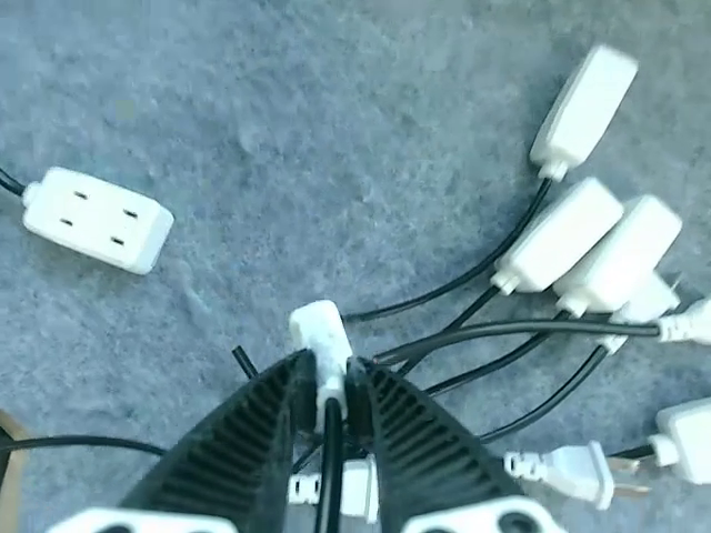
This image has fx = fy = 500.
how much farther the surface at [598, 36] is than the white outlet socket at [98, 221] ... 48mm
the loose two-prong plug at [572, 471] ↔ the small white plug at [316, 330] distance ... 118mm
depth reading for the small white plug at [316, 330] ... 144mm
